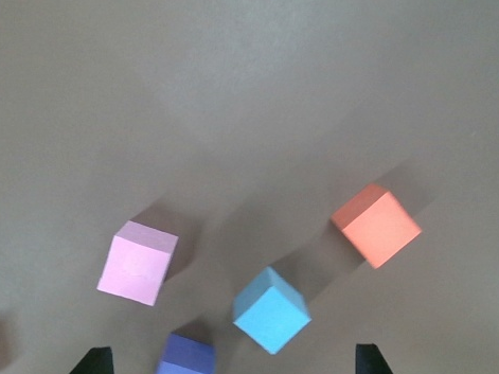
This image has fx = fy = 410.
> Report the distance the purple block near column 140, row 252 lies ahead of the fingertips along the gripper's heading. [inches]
10.1 inches or so.
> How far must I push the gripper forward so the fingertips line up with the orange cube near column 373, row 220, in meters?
0.266 meters or so.
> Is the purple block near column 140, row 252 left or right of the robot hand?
Left, that's it.
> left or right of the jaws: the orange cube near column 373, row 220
Hmm, right.
